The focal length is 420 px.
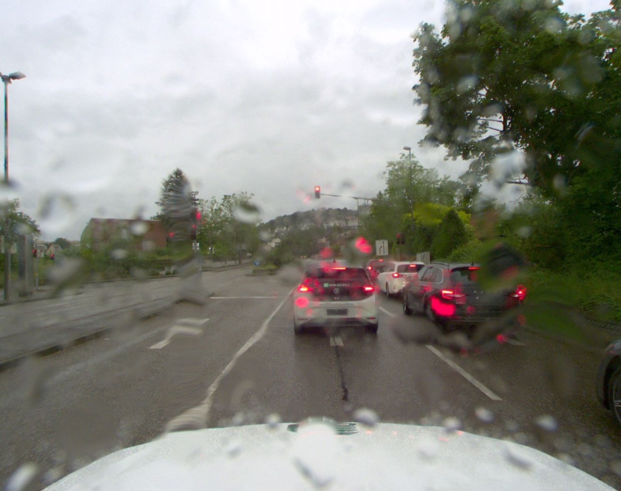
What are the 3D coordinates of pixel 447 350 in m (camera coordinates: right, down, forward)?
(2.41, 1.82, 7.35)

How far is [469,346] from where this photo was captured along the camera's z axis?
7593 mm

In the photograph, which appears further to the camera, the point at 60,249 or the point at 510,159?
the point at 60,249

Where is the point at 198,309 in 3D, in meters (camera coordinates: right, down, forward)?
(-3.59, 2.03, 13.59)

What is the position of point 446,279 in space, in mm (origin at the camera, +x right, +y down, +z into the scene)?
(2640, 655, 8148)

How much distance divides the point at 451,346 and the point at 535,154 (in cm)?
836

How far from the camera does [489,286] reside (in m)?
7.75

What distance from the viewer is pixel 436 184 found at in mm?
59321

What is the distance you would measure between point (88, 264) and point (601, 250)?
42374 mm

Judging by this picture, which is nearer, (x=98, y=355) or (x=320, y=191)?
(x=98, y=355)

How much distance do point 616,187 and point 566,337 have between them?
15.7 feet

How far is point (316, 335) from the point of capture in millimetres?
8354

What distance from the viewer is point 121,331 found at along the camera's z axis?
31.1 feet

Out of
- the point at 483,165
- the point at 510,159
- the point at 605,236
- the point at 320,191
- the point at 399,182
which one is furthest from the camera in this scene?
the point at 399,182

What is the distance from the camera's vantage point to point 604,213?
1097cm

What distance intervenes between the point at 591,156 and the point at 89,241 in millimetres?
80628

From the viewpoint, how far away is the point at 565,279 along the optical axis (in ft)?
35.4

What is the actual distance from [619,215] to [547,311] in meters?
3.43

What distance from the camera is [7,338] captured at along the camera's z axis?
7.97 metres

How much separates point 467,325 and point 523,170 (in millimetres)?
8461

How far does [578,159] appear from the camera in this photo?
1306 centimetres

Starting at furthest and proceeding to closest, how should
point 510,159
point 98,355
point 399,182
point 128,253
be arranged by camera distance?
point 399,182, point 128,253, point 510,159, point 98,355
